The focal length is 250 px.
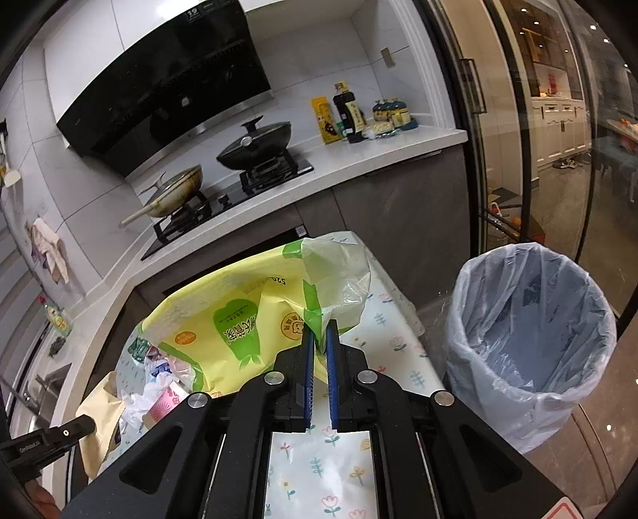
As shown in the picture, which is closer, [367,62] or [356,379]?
[356,379]

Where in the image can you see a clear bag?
(530, 319)

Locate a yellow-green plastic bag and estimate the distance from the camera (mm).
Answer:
(223, 319), 146 mm

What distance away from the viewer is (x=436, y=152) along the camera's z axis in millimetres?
686

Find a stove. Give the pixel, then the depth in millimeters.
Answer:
(243,182), 861 millimeters

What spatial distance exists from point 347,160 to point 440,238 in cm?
47.6

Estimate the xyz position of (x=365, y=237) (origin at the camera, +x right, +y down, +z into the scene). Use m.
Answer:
(0.151, -0.104, 0.827)

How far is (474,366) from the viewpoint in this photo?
202mm

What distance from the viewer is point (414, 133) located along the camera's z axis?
778 mm

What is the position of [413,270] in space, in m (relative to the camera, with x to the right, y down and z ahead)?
(0.373, 0.006, 0.953)

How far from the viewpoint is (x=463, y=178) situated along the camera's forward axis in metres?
0.762

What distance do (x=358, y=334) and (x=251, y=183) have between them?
2.579ft

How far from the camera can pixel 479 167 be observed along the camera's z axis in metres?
0.739

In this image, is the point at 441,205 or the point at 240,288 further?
the point at 441,205

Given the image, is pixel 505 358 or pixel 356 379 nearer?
pixel 356 379

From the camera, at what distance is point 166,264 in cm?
72.2

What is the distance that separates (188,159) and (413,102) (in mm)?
1101

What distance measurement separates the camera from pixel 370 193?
29.23 inches

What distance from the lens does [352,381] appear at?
0.074m

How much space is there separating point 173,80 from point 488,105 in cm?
123.3
